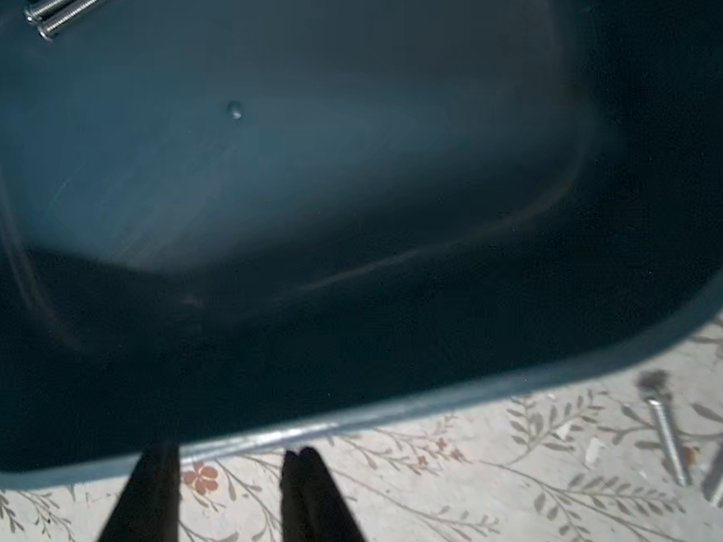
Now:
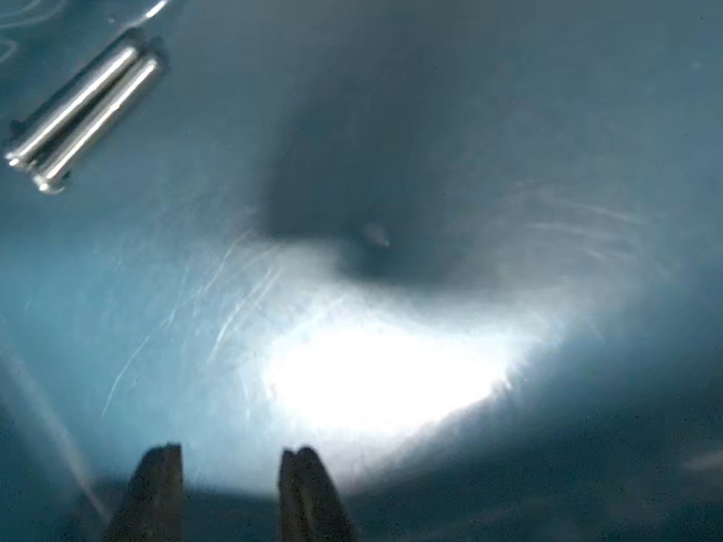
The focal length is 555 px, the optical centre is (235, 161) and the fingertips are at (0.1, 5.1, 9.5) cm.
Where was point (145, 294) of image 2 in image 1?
[91, 127]
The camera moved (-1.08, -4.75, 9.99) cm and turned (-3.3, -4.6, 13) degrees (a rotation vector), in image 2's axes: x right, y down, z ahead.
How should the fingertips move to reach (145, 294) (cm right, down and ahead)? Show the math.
Same point in image 1: (91, 127)
Lens distortion: small
Corrected for the turn = (91, 127) rotated by (3.3, 4.6, -13) degrees = (129, 124)
Shift in y = 124 - 294 = -170 px
Pixels from centre = 124 - 161 = -37 px
Depth = (focal length × move down - pixels from centre × move ahead) / shift = (555 × (-4.75) - (-37) × 9.99) / (-170) = (-2636.25 - (-369.63)) / (-170) = -2266.62 / (-170) = 13.3 cm
Right of the camera ≈ -2.2 cm
Down from the camera ≈ 3.0 cm
Offset = (right, down, depth) - fingertips = (-2.2, 3.0, 13.3) - (0.1, 5.1, 9.5) = (-2.3, -2.1, 3.8) cm
If I closed now, would that point be between the fingertips? no
